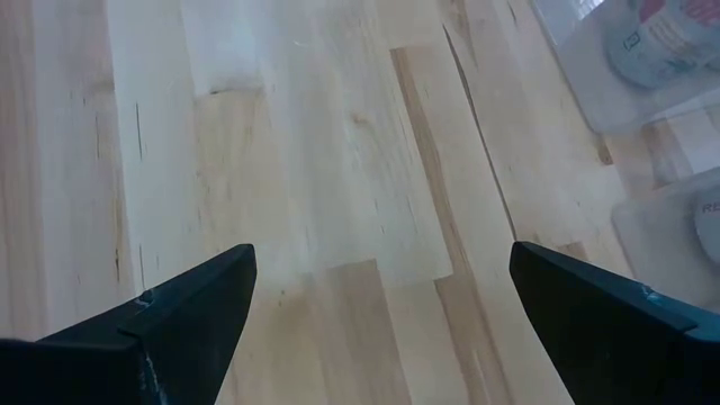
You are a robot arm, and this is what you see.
Prompt: So how far away from us is the spot at pixel <236, 104> in this picture? Tell me briefly.
Response: The depth is 22.9 cm.

Prompt: What is the distance between the camera and the spot at pixel <149, 115>? Tell me briefly.
Response: Looks like 22.1 cm.

Prompt: Given the spot at pixel <534, 90> and the spot at pixel <97, 203>, return the one closer to the camera. Tell me briefly.
Response: The spot at pixel <97, 203>, it seems.

Prompt: From the camera, how far is the spot at pixel <217, 159>? Tell me briefly.
Response: 21.9 cm or so.

Prompt: The spot at pixel <236, 81> further away than the spot at pixel <358, 357>?
Response: yes

Prompt: Please give distance of the spot at pixel <534, 90> from the spot at pixel <149, 115>. Tell me briefly.
Response: Somewhere around 25.4 cm.

